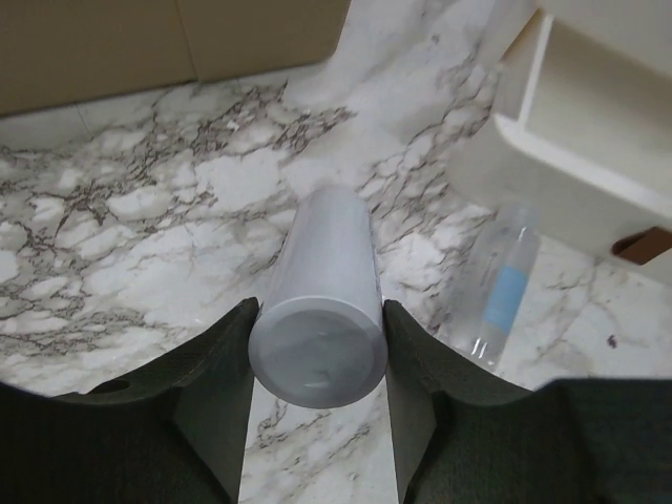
1. What's the distance from my viewpoint to pixel (x=270, y=400) in cm? Just the number.
25.7
2. Do you think pixel (x=108, y=71) or pixel (x=512, y=66) is closer to the camera?
pixel (x=108, y=71)
3. What's the camera depth reading for pixel (x=121, y=410) in cm? Just the number.
5.4
4. What's the z-distance of pixel (x=174, y=202) from the camera in cm? Just the number.
27.6
5. Measure how far pixel (x=563, y=200) and pixel (x=512, y=66) are from each other. (in cm) Just the number.
11.1
